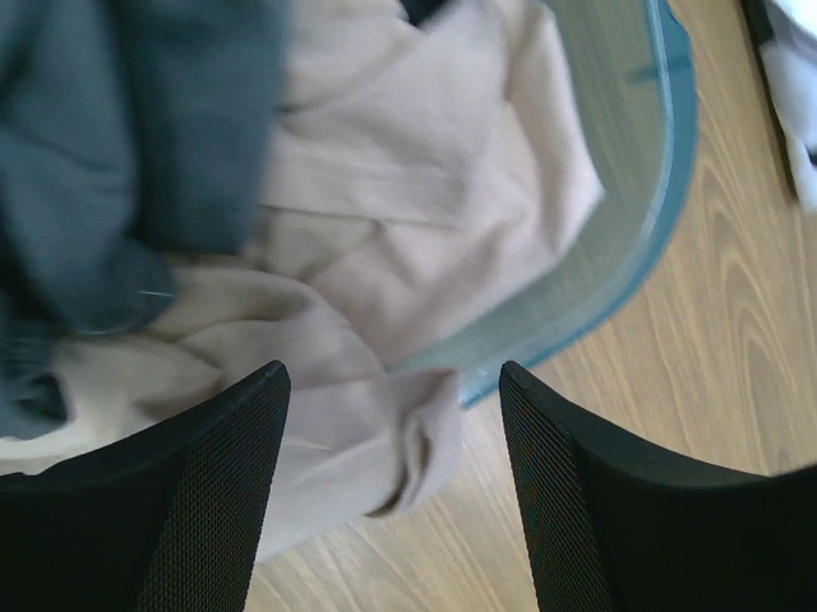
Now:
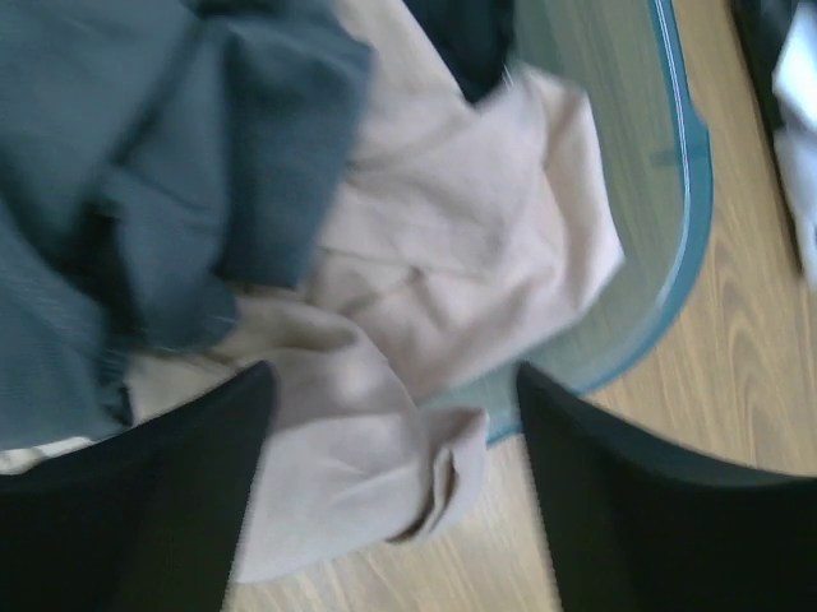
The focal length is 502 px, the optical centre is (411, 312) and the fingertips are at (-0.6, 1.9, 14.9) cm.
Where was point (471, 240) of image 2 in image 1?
[431, 184]
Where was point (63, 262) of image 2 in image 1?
out of view
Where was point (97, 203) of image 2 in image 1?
out of view
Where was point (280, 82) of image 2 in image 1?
[183, 9]
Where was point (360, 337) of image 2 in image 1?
[316, 301]
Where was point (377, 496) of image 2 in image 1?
[347, 472]
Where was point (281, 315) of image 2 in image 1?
[228, 285]
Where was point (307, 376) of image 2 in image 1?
[262, 350]
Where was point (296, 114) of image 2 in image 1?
[209, 47]
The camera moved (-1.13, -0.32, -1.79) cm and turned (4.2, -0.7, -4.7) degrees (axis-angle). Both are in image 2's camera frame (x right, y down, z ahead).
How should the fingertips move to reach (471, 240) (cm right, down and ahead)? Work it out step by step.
In image 1: (431, 184)
Lens distortion: small
With the camera's turn undone = (431, 184) rotated by (-4.2, 0.7, 4.7) degrees = (446, 225)
Parallax in x = 446 - 471 = -25 px
Pixels from centre = 446 - 411 = 35 px
Depth = (focal length * move right - pixels from centre * move ahead) / parallax = (502 * (-1.13) - 35 * (-1.79)) / (-25) = (-567.26 - (-62.65)) / (-25) = -504.61 / (-25) = 20.2 cm
Right of the camera = (x - centre x) * depth / focal length = (471 - 411) * 20.2 / 502 = 2.4 cm
Down from the camera = (y - centre y) * depth / focal length = (240 - 312) * 20.2 / 502 = -2.9 cm
Offset = (right, down, depth) - fingertips = (2.4, -2.9, 20.2) - (-0.6, 1.9, 14.9) = (3.0, -4.8, 5.3) cm
Is that point where the fingertips would close? no
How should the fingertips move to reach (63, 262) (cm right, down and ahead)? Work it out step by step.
In image 1: out of view, so can't triangulate
Estimated depth ~ 13.6 cm
Right of the camera ~ -9.6 cm
Down from the camera ~ -1.4 cm
Offset = (right, down, depth) - fingertips = (-9.6, -1.4, 13.6) - (-0.6, 1.9, 14.9) = (-9.0, -3.3, -1.3) cm
Is that point where the fingertips would close? no
